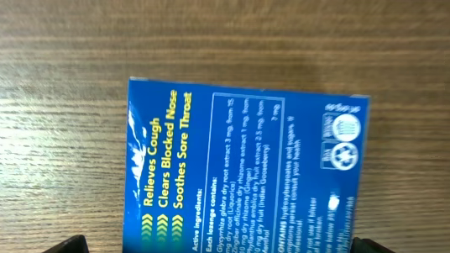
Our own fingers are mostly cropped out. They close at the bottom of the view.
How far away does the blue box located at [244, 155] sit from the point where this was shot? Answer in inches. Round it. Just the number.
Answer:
4
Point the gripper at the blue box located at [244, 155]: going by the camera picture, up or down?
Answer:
up
